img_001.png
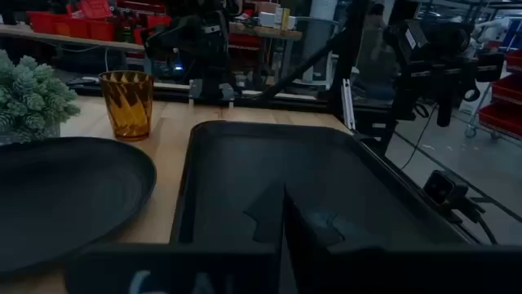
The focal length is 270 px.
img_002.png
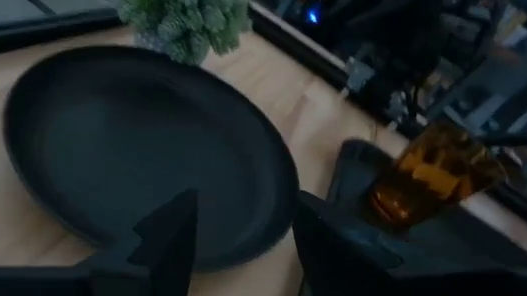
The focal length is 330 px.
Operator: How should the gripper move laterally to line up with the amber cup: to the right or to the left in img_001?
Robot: Left
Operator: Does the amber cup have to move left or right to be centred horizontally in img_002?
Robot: Left
